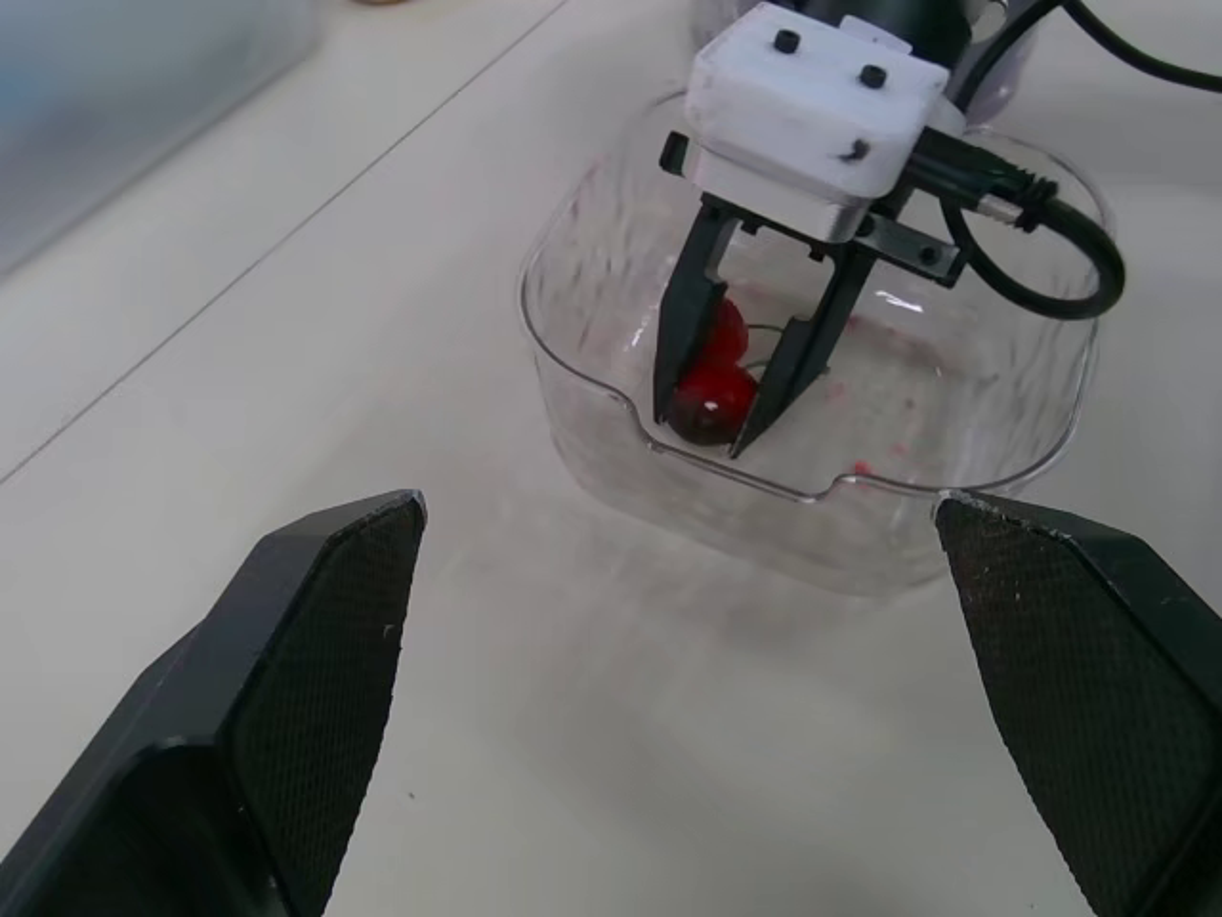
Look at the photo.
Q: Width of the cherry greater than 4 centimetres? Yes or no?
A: no
